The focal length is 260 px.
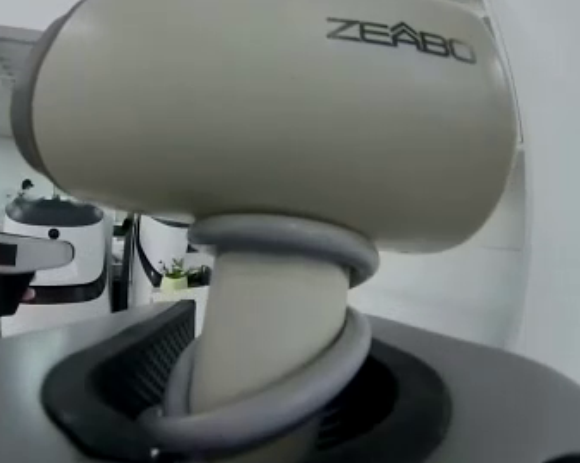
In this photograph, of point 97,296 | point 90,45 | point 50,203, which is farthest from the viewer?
point 97,296

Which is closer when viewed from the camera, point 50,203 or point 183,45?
point 183,45

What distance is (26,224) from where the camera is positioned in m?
0.821

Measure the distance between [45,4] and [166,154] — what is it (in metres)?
2.705

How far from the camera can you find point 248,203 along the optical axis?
68 mm

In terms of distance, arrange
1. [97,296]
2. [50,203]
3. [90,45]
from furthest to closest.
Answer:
[97,296] → [50,203] → [90,45]

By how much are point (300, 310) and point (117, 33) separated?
0.301ft

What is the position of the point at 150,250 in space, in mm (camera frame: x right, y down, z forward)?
(-786, 131, 1361)

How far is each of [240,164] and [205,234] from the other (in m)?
0.024

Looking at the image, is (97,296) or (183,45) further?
(97,296)

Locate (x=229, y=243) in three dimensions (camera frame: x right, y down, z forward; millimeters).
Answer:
(-16, 4, 70)

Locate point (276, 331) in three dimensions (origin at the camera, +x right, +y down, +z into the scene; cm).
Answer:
(-0.3, 2.6, 6.8)

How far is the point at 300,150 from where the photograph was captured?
58 millimetres

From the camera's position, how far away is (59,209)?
0.931 metres

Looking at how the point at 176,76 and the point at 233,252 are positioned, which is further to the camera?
the point at 233,252

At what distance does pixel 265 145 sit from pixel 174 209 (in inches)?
1.41

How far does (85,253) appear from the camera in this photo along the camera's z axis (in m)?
1.045

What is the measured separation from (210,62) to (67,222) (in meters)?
1.361

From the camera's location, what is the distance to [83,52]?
48mm

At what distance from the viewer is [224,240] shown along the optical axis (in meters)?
0.070

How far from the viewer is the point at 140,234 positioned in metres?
1.406

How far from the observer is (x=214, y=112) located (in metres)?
0.054
